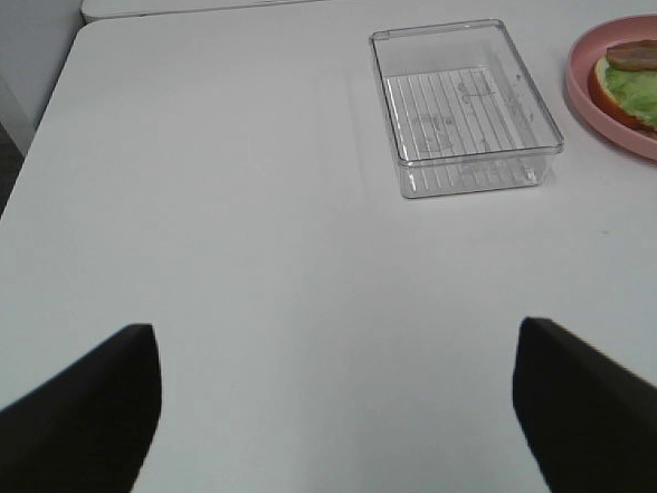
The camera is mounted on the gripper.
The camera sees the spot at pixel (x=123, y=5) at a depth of 69.7 centimetres.
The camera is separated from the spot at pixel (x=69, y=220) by 48.0 centimetres.
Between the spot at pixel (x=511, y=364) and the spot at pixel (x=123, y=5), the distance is 63.3 centimetres.
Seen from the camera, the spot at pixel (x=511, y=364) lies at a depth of 37.6 centimetres.
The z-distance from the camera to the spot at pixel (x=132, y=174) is 51.0 centimetres.
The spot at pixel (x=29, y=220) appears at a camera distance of 48.3 centimetres.
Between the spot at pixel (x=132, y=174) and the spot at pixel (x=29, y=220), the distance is 9.3 centimetres.
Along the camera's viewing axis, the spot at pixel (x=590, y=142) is 50.1 centimetres out.
